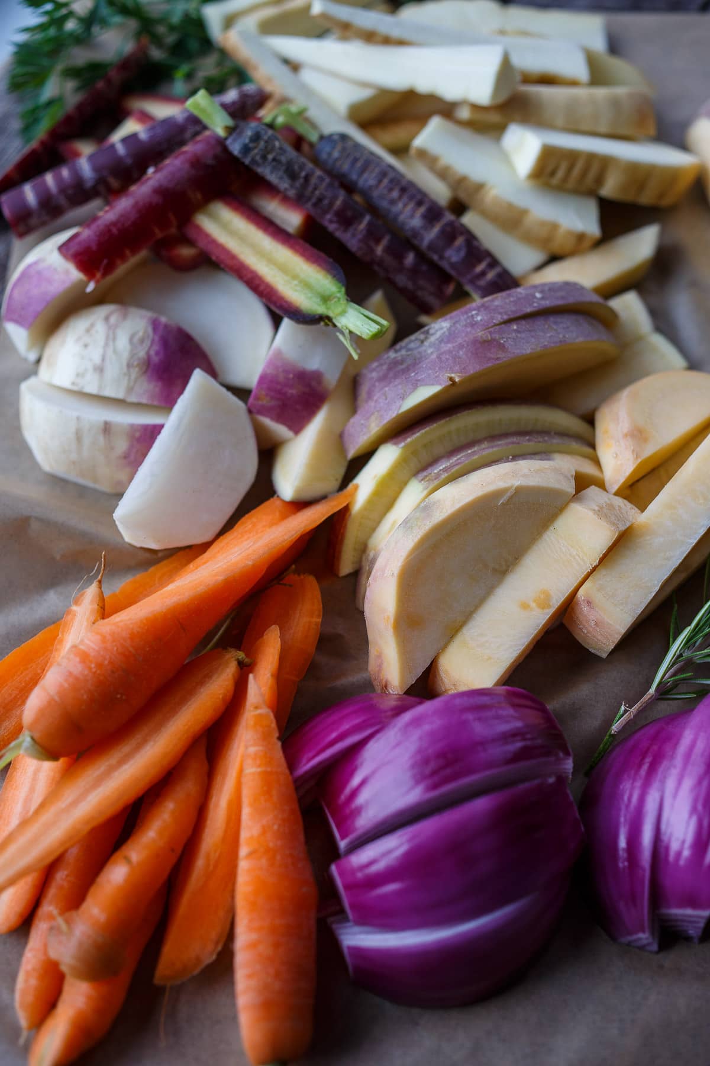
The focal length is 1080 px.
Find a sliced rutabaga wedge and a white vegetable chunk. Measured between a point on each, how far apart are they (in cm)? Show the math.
Sliced rutabaga wedge: pixel (425, 452), depth ≈ 36.7 cm
White vegetable chunk: pixel (600, 165), depth ≈ 41.9 cm
Difference across the image ≈ 13.5 cm
Depth difference = 41.9 − 36.7 = 5.2 cm
Distance = √(difference across the image² + depth difference²) = √(13.5² + 5.2²) = 14.5 cm
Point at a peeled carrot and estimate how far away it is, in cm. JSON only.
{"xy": [215, 837], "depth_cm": 30.8}
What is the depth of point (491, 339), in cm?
36.3
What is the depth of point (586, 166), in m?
0.418
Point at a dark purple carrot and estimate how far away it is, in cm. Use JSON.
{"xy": [329, 206], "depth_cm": 39.7}
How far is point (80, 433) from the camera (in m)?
0.376
